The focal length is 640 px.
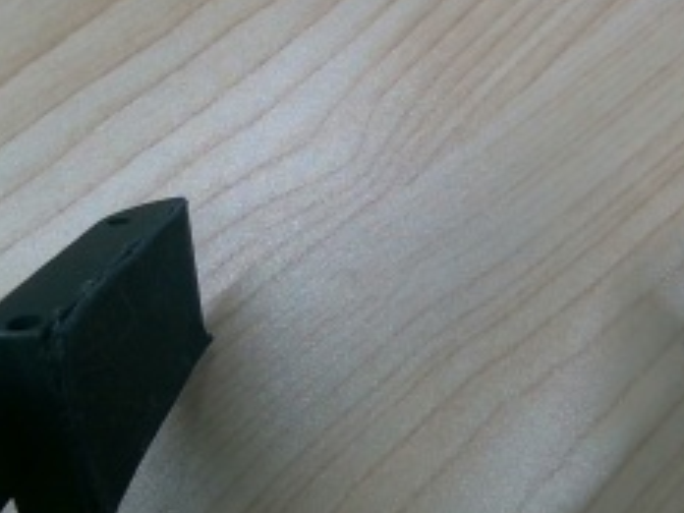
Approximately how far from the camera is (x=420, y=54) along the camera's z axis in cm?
12.2

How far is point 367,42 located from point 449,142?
0.03 metres

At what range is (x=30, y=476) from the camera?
0.07m

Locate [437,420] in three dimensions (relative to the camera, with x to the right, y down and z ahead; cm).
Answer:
(1.4, 2.4, 9.3)

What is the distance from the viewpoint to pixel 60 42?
0.425ft

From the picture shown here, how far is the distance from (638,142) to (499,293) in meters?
0.04

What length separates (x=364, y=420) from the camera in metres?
0.09

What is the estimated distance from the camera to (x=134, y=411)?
75mm

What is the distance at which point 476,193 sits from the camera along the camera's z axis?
108mm

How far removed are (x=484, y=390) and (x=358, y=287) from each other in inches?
1.01

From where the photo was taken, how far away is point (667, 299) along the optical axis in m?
0.10

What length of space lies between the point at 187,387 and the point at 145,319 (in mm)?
25

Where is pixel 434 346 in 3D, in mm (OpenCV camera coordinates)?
(14, 14, 97)

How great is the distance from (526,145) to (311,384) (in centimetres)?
5.6

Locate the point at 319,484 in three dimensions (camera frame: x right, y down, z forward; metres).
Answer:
(-0.003, 0.032, 0.090)

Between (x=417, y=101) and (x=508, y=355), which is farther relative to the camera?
(x=417, y=101)

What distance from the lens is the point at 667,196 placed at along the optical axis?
0.10m

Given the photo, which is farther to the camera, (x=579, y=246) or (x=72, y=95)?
(x=72, y=95)

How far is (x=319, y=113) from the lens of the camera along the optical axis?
4.64 inches

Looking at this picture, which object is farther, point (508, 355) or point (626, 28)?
point (626, 28)
